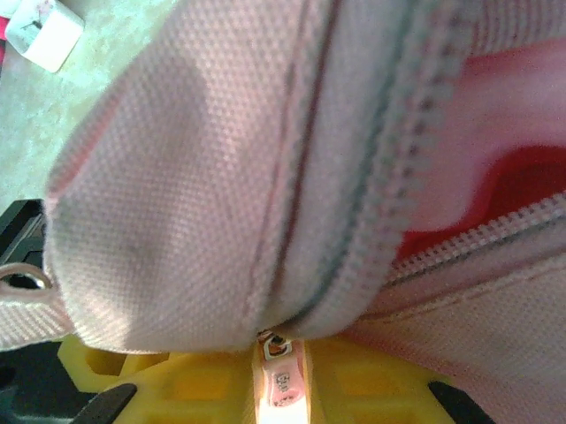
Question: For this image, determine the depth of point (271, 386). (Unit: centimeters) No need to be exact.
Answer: Its depth is about 9 cm.

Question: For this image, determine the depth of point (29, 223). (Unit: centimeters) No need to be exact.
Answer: Its depth is about 13 cm.

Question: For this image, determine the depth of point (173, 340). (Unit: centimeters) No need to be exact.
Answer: Its depth is about 6 cm.

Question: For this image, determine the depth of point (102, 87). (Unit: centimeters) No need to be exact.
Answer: Its depth is about 42 cm.

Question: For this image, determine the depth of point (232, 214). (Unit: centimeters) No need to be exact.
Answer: Its depth is about 5 cm.

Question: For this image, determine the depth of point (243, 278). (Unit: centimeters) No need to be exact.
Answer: Its depth is about 5 cm.

